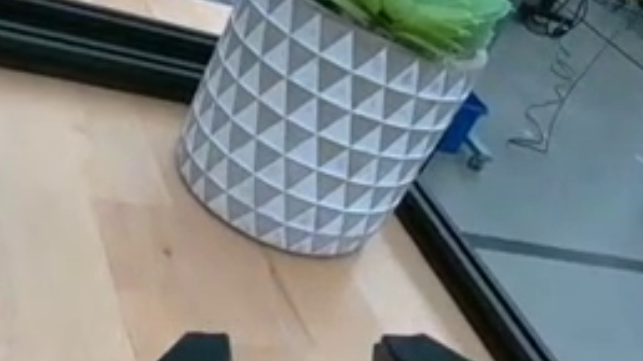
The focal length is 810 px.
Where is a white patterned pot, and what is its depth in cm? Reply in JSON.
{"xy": [322, 108], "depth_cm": 37.6}
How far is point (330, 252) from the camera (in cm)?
43.1
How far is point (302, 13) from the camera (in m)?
0.366
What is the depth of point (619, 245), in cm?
275.2
